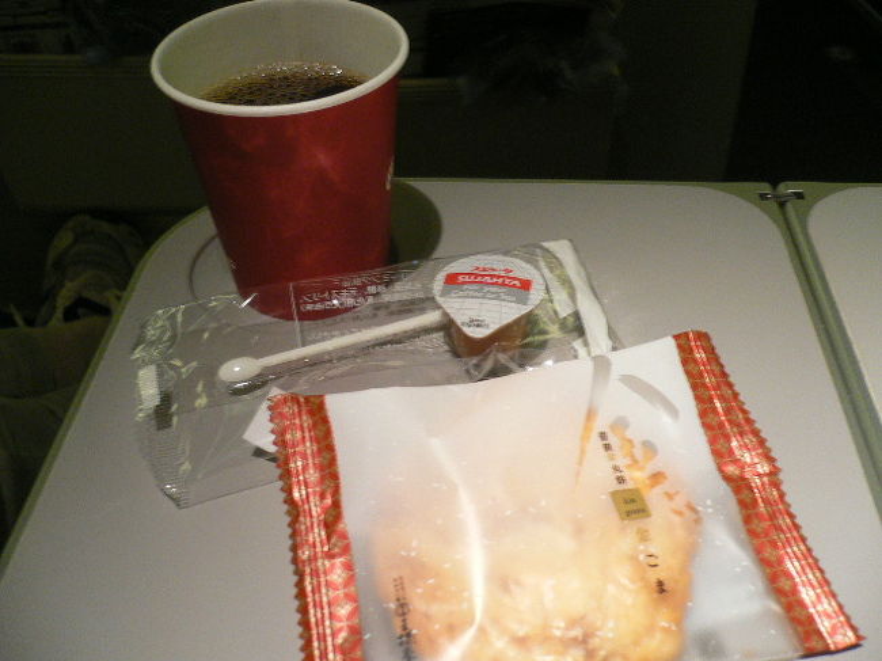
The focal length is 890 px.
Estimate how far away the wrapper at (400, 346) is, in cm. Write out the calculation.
Edge pixels: (137, 419), (591, 282)
True size ≈ 15.5 cm
Size in the image = √((591 - 137)² + (419 - 282)²) = 474 px
Depth = focal length · true size / size in the image = 890 · 15.5 / 474 = 29.1 cm
